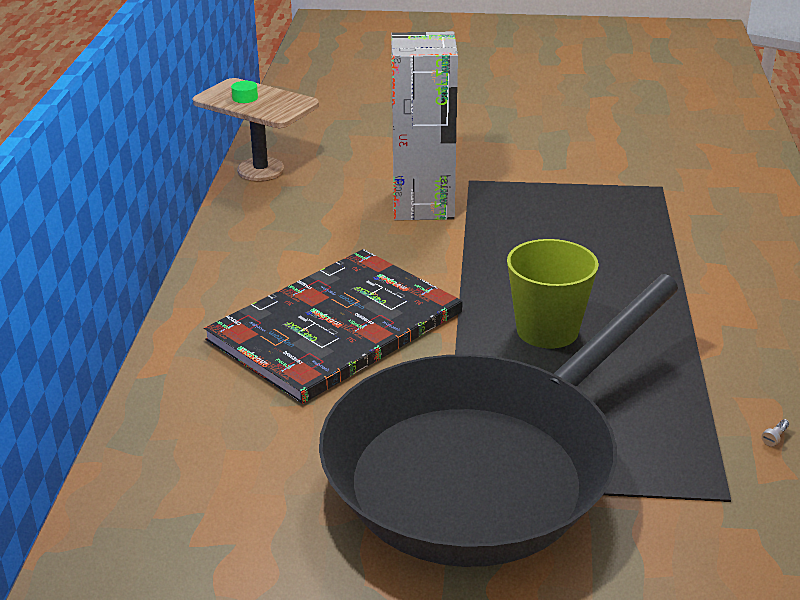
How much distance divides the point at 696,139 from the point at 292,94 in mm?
529

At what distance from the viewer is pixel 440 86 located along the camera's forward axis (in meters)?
1.272

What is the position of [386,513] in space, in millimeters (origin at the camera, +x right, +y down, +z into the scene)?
(-11, 171, 943)

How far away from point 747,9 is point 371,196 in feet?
2.787

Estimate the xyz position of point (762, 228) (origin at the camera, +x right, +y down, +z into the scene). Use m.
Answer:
(0.411, -0.081, 1.339)

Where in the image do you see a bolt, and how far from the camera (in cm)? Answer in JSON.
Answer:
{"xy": [774, 433], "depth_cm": 101.1}

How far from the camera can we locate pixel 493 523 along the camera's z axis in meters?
0.933

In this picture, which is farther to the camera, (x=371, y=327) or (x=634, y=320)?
(x=371, y=327)

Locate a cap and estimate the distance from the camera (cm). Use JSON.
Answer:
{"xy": [244, 91], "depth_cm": 139.8}

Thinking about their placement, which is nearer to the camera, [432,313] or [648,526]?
[648,526]

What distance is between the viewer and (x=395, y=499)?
37.66 inches

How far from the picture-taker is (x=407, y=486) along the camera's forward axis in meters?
0.970

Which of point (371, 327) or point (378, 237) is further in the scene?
point (378, 237)

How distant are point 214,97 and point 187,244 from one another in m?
0.210

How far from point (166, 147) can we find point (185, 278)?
0.322 metres

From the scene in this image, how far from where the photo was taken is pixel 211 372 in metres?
1.115

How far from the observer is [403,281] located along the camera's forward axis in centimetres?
121.9

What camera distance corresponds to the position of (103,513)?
955 millimetres

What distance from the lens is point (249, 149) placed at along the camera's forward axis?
1523 mm
